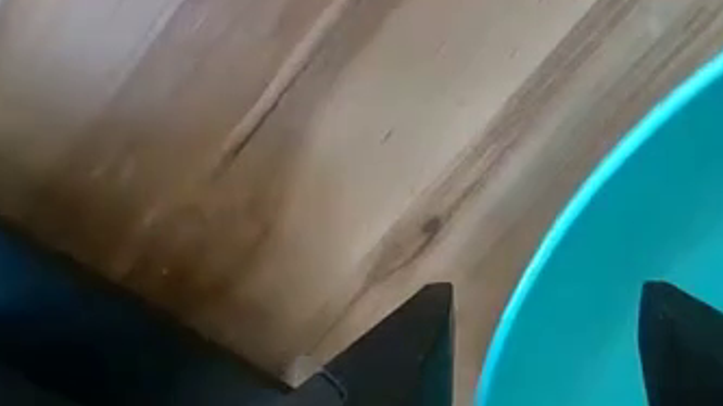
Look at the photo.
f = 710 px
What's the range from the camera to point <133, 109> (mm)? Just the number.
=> 178
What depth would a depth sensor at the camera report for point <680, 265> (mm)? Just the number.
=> 168
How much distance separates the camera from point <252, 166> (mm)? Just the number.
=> 181
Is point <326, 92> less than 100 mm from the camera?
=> no
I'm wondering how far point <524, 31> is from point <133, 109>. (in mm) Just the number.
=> 94
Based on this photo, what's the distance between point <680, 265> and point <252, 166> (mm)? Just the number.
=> 110
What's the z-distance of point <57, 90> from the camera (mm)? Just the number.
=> 178
